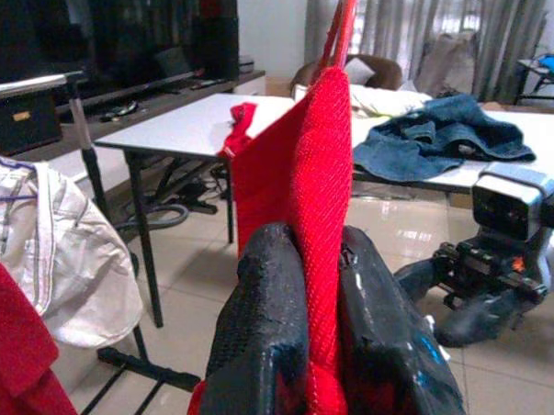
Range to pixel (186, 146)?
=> Approx. 92.6 cm
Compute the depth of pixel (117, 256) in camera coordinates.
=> Approx. 76.9 cm
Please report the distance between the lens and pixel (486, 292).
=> Approx. 25.5 cm
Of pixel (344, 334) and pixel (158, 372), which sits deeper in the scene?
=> Pixel (158, 372)
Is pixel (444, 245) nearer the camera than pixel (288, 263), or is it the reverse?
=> Pixel (288, 263)
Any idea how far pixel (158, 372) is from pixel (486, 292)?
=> Approx. 106.9 cm
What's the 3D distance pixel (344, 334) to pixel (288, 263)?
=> Approx. 1.5 cm
